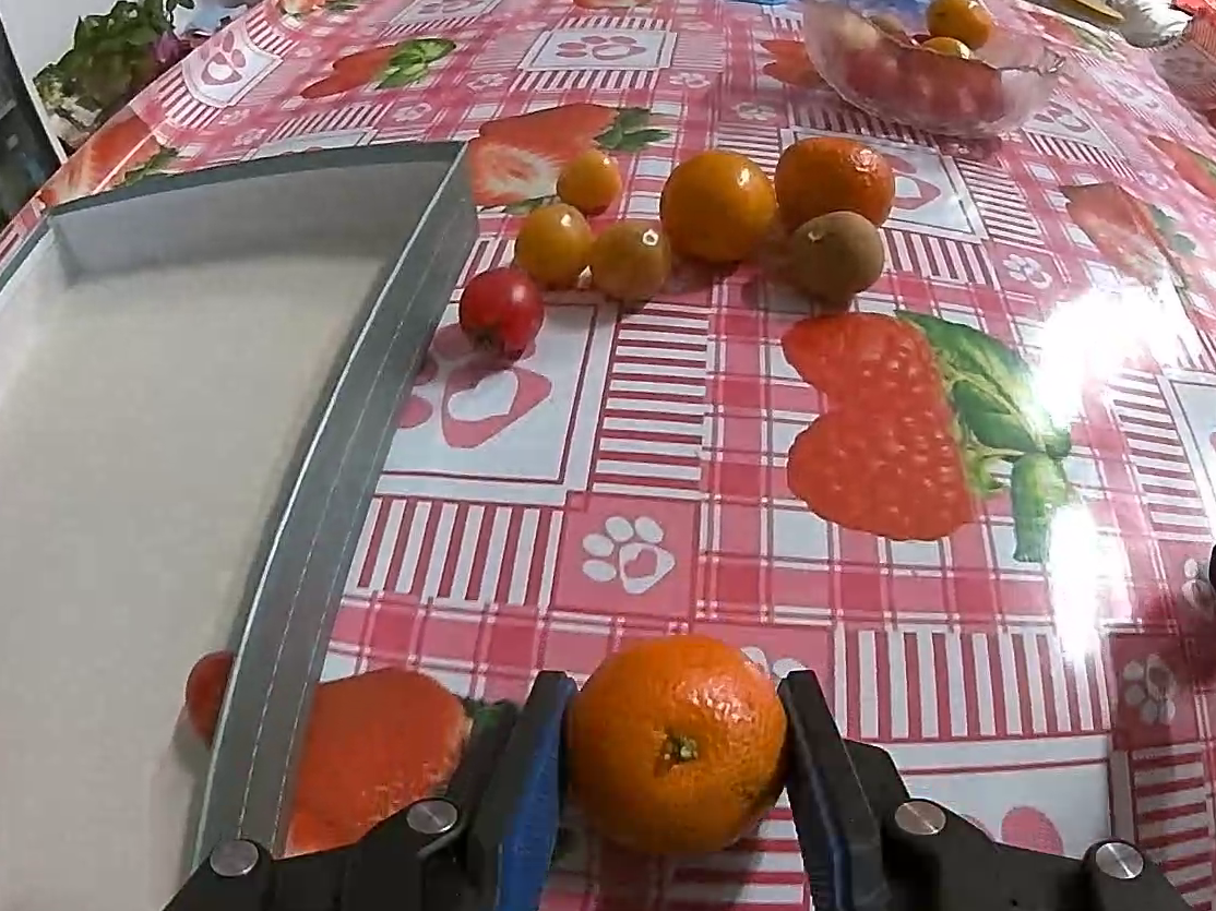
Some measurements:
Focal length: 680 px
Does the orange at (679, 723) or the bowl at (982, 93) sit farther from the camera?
the bowl
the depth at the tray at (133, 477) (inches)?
about 5.8 inches
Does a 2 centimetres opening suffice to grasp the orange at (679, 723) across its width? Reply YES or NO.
NO
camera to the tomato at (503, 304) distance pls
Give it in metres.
about 0.160 metres
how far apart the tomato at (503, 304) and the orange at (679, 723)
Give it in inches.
about 4.5 inches
